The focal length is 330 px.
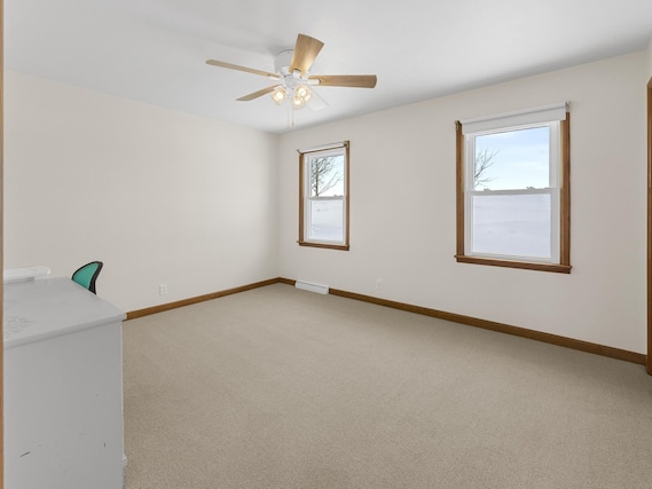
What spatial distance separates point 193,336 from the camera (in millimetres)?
3314

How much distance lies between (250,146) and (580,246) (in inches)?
171

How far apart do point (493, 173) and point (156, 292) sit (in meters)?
4.12

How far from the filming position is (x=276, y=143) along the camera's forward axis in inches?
219

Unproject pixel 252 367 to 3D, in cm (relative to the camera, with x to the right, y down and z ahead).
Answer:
(-59, 98, 266)

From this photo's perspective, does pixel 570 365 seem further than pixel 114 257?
No

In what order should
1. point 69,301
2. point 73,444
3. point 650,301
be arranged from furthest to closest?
point 650,301
point 69,301
point 73,444

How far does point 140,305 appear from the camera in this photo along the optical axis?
3.94 m

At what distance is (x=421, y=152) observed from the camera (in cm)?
394

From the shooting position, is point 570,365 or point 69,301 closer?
point 69,301

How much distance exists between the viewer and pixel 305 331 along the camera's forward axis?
346cm

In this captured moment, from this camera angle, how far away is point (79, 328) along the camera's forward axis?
126 centimetres

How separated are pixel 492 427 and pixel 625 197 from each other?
2.23 m

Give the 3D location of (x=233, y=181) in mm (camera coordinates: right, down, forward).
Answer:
(-1374, -932, 4908)

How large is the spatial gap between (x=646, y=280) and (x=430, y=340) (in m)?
1.75

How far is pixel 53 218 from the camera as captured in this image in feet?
10.7

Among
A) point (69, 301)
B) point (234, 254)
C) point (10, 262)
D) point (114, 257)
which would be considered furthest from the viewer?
point (234, 254)

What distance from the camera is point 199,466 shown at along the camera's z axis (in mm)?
1619

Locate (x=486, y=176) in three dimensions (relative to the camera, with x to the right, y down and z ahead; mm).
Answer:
(1704, -717, 3524)

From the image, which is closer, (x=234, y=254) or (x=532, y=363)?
(x=532, y=363)

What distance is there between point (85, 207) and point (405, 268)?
12.0 ft

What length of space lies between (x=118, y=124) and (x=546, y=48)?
13.7 ft

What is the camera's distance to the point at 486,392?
229 cm
